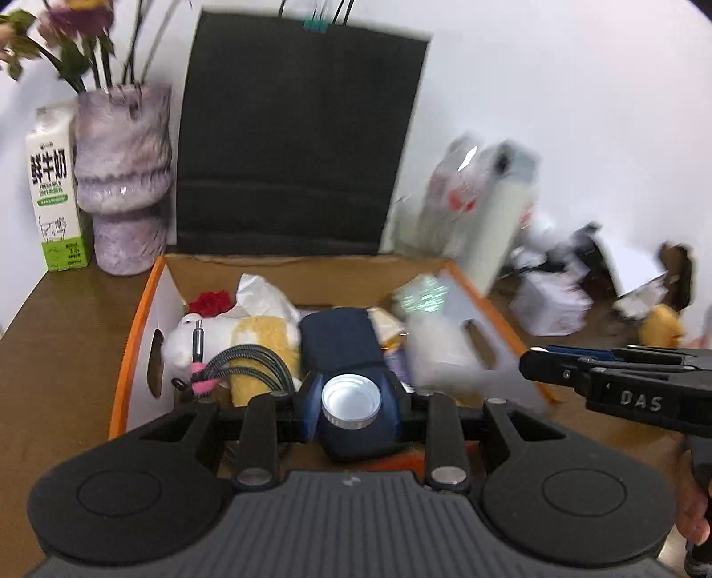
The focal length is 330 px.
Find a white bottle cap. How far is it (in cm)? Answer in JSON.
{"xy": [352, 400], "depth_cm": 13.0}
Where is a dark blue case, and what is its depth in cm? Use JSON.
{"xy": [341, 338], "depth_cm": 27.3}
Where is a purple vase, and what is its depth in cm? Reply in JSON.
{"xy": [123, 178], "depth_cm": 28.1}
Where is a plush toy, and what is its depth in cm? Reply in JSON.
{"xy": [187, 338], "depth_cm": 23.8}
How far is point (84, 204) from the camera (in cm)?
28.1
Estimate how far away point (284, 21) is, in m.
0.24
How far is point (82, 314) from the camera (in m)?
0.29
